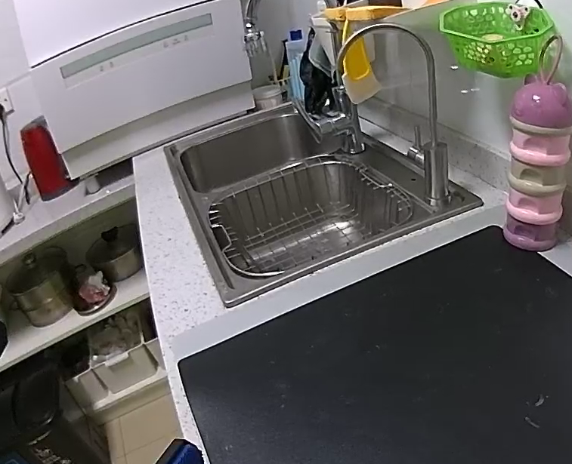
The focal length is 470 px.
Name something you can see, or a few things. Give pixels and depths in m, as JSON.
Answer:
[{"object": "black mat", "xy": [471, 447], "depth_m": 0.333}, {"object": "dark floor bin", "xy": [36, 440], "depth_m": 1.127}]

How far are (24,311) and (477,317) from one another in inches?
57.69

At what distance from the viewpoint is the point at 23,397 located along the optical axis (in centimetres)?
123.1

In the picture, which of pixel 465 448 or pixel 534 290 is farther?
pixel 534 290

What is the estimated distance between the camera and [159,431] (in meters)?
1.463

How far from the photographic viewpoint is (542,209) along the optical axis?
50.2 centimetres

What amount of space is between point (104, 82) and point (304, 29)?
0.543m

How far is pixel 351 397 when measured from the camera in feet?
1.351

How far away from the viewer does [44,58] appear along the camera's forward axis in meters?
1.000

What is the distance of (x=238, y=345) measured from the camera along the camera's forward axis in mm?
509

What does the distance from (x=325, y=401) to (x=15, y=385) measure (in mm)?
1318

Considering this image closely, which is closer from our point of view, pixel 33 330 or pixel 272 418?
pixel 272 418

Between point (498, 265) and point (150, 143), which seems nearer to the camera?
point (498, 265)

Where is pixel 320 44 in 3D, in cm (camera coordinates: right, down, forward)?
(5.6, -41.5, 97.1)

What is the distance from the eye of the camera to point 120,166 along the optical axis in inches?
51.34

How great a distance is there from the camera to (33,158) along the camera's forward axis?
4.124ft

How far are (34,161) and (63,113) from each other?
0.282 meters

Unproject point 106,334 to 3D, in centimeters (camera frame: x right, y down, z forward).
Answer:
(-66.0, 33.3, 156.2)
